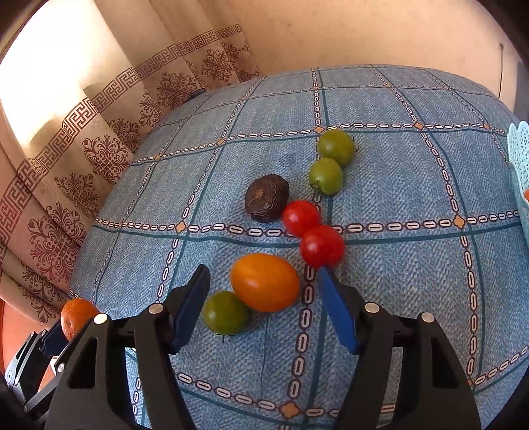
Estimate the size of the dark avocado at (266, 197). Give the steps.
Actual size ≈ 3.9 cm
Edge pixels: (257, 221), (276, 174)
Size in pixels = √((276 − 257)² + (221 − 174)²) = 51 px
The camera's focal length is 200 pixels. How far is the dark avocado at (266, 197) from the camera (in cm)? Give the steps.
Depth = focal length × actual size / size in pixels = 200 × 3.9 / 51 = 15.3 cm
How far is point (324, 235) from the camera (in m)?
0.122
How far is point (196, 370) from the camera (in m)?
0.113
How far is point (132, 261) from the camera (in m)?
0.192
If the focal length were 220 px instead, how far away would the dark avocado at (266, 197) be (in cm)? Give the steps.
Depth = focal length × actual size / size in pixels = 220 × 3.9 / 51 = 16.8 cm
